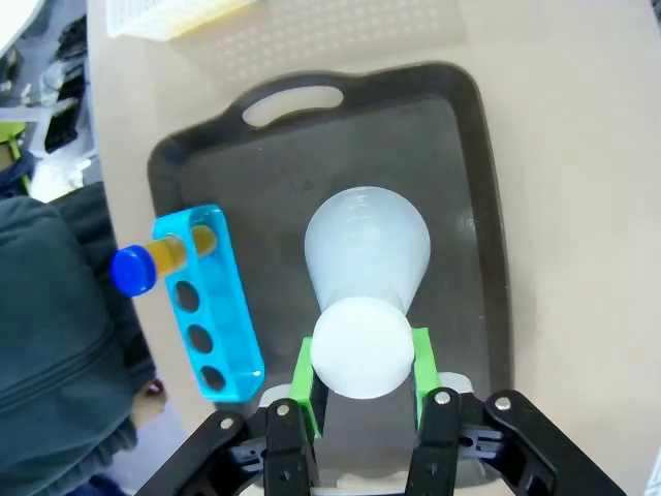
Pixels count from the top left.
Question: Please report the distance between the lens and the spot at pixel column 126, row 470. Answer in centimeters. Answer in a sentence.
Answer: In this image, the depth of the spot at pixel column 126, row 470 is roughly 188.7 centimeters.

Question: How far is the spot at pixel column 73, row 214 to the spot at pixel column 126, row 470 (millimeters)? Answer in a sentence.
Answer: Measured in 3D, the distance from the spot at pixel column 73, row 214 to the spot at pixel column 126, row 470 is 2285 millimeters.

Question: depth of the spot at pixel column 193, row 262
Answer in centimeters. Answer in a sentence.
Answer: The z-distance from the camera to the spot at pixel column 193, row 262 is 28.1 centimeters.

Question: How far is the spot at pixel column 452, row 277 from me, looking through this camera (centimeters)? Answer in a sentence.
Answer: The spot at pixel column 452, row 277 has a depth from the camera of 29.7 centimeters.

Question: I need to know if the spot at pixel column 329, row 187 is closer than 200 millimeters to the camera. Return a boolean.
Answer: False

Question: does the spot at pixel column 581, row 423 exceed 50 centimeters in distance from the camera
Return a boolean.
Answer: False

